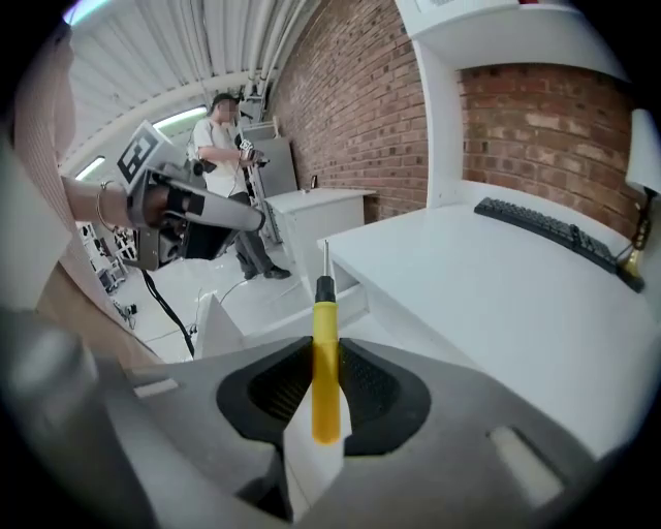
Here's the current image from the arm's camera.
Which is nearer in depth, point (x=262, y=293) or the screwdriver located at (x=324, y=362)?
screwdriver located at (x=324, y=362)

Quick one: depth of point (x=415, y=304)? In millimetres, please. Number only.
134

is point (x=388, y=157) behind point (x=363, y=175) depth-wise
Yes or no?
no

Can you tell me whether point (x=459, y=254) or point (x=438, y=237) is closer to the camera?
point (x=459, y=254)

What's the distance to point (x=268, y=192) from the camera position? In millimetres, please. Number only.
2014

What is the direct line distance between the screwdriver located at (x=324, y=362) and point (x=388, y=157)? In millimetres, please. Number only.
1004

